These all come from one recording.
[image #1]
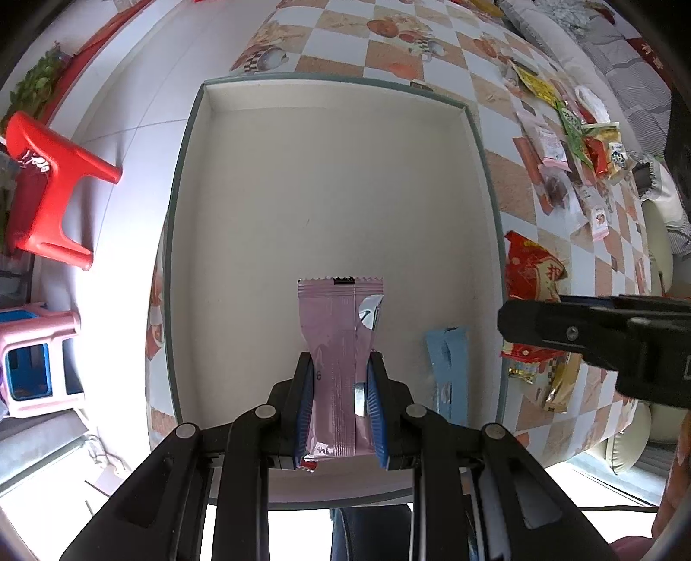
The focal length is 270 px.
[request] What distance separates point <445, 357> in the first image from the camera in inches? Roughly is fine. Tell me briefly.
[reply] That's 6 inches.
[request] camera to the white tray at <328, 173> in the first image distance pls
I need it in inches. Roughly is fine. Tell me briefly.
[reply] That's 7 inches.
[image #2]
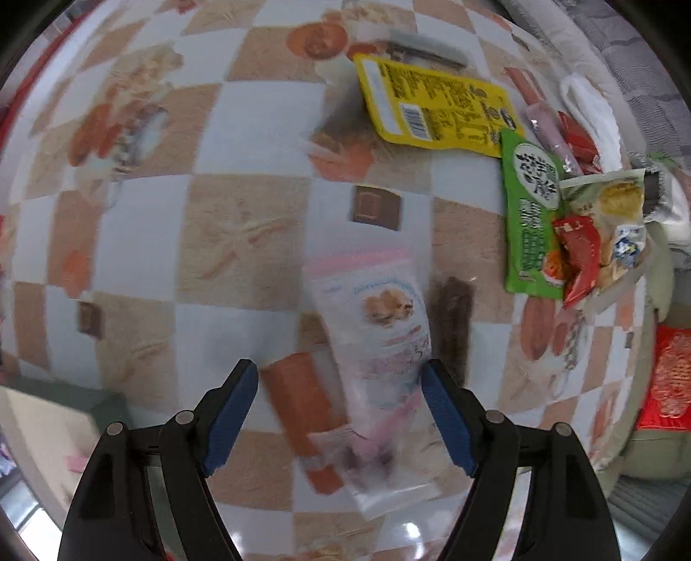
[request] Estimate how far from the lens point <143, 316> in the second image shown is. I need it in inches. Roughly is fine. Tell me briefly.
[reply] Somewhere near 4 inches.
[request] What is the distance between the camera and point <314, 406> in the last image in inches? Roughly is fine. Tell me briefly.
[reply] Its depth is about 5 inches.
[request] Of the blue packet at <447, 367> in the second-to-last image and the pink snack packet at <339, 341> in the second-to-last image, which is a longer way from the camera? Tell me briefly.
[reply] The blue packet sits farther back.
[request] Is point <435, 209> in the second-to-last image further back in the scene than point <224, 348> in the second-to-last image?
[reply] yep
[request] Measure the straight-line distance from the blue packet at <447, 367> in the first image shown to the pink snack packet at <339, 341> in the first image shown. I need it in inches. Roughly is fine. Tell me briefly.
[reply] Roughly 3 inches in a straight line.
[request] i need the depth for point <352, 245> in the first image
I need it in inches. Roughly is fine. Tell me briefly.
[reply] 7 inches, roughly.
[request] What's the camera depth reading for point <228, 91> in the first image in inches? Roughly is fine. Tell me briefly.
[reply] Somewhere near 6 inches.
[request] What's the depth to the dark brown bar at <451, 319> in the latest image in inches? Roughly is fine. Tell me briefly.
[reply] The dark brown bar at <451, 319> in the latest image sits about 5 inches away.
